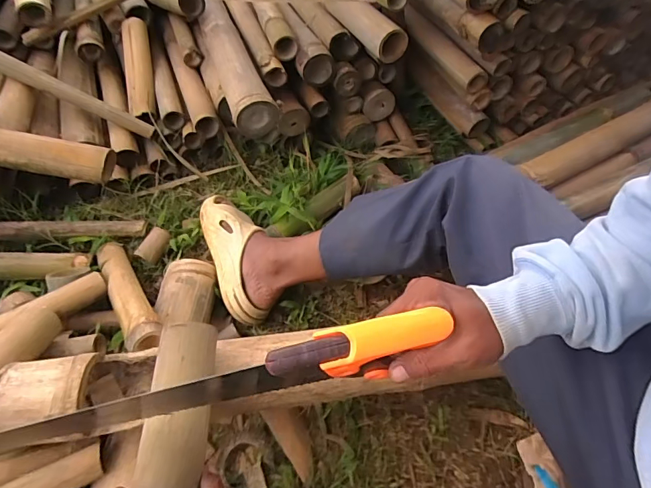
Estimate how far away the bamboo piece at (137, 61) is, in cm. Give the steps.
Opposite edges: (130, 17), (143, 116)
Real size ≈ 23.8 cm
Size in pixels = sqrt((143 - 130)^2 + (116 - 17)^2) = 100 px
Focal length ≈ 420 px
Distance from the camera = focal length * real size / size in pixels = 420 * 23.8 / 100 = 100.0 cm
